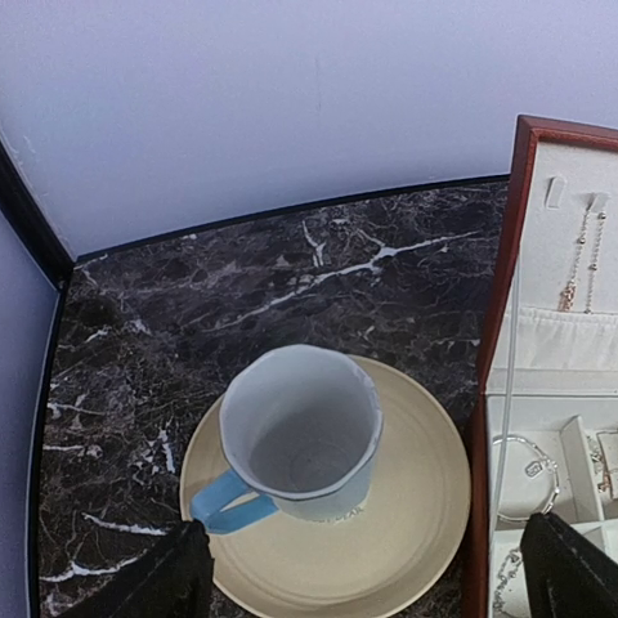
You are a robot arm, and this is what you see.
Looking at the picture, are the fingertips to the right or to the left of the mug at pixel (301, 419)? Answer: Right
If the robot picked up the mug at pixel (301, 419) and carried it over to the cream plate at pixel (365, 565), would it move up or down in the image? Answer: Down
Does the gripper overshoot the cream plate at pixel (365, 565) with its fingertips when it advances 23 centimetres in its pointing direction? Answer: Yes
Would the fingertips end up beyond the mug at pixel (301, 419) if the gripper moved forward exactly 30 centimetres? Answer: Yes
